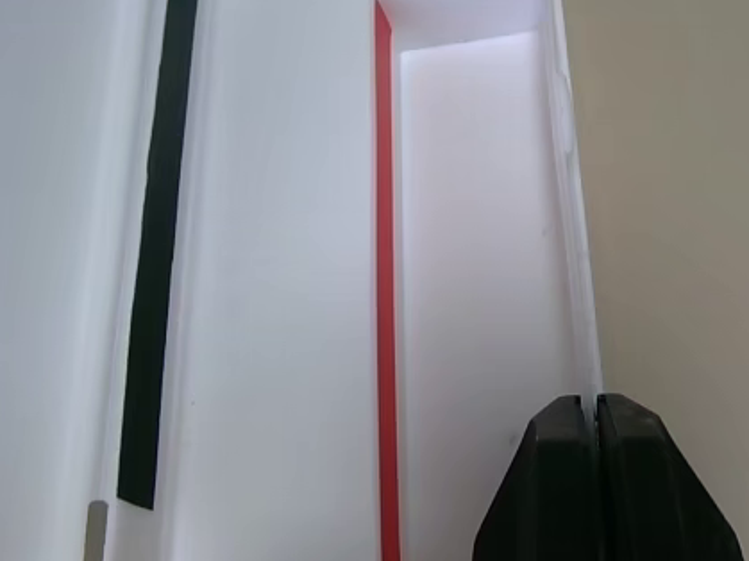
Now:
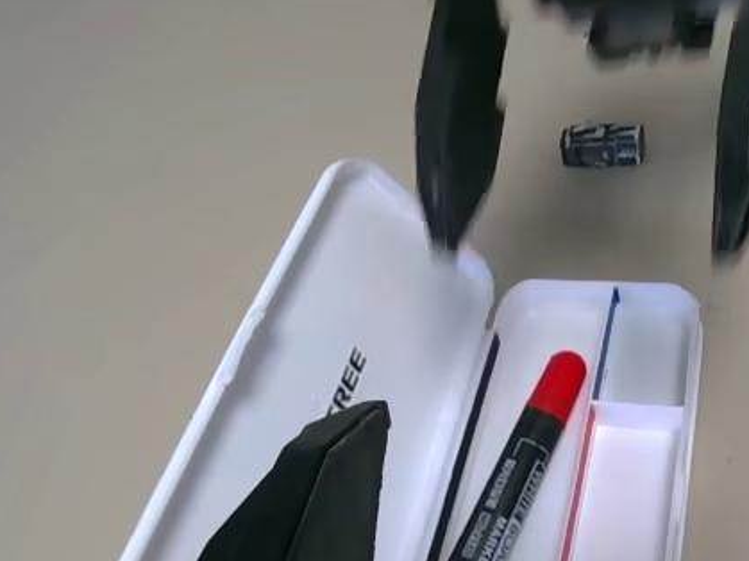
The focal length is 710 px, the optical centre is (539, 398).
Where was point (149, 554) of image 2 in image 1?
out of view
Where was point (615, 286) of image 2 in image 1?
out of view
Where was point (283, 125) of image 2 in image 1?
out of view
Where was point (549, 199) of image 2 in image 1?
out of view
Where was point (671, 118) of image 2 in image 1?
out of view
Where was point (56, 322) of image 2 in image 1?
out of view
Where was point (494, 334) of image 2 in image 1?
out of view
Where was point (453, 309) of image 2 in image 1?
out of view
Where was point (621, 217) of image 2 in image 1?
out of view
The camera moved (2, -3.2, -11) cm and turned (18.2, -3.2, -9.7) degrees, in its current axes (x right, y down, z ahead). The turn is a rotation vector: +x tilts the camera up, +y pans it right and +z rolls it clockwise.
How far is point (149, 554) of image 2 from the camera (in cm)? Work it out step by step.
Match in image 1: out of view, so can't triangulate
Estimated depth ≈ 18.5 cm
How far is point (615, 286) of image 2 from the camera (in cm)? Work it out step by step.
Match in image 1: out of view, so can't triangulate
Estimated depth ≈ 30.4 cm
